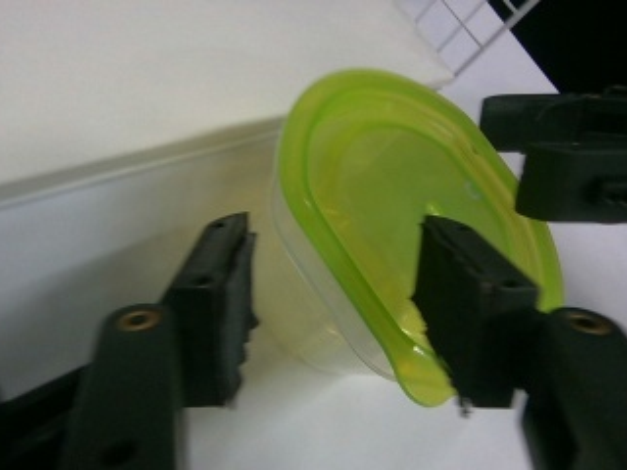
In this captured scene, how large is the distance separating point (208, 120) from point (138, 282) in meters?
0.07

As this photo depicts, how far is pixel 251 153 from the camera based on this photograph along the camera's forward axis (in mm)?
182

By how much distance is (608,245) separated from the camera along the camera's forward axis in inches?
13.07

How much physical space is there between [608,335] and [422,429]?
11.5 cm

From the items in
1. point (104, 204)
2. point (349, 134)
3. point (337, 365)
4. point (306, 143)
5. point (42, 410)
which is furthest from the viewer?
point (337, 365)

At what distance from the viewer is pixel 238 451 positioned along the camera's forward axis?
0.415 feet

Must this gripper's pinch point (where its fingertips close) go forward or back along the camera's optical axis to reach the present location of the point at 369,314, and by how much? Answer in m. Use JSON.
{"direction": "back", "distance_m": 0.035}

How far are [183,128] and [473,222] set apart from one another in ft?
0.35

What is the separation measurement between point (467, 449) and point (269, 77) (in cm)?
17.7

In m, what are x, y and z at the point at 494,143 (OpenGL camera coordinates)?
(0.077, 0.039, -0.184)

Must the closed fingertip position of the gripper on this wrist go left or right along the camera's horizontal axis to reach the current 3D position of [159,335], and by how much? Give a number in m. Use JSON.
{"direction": "left", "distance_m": 0.029}

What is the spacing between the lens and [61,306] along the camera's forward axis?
4.65 inches

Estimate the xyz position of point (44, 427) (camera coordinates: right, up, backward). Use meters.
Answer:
(-0.039, -0.028, -0.059)

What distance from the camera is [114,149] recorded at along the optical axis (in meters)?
0.13

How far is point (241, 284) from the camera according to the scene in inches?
3.51

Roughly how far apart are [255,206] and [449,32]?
10.72 inches

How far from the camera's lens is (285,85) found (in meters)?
0.19

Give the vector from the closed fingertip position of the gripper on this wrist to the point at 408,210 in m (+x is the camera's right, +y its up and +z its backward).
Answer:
(0.024, 0.015, -0.019)

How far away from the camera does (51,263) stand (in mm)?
122

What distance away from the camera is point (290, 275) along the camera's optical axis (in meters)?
0.17

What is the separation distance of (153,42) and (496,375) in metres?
0.16

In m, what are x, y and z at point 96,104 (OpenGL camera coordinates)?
(-0.071, 0.043, -0.136)

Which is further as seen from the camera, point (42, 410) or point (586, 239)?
point (586, 239)

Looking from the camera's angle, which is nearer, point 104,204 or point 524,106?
point 104,204

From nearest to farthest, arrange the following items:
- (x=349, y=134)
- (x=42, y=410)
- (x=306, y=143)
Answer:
1. (x=42, y=410)
2. (x=306, y=143)
3. (x=349, y=134)

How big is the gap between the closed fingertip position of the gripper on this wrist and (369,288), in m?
0.03

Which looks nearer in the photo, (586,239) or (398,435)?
(398,435)
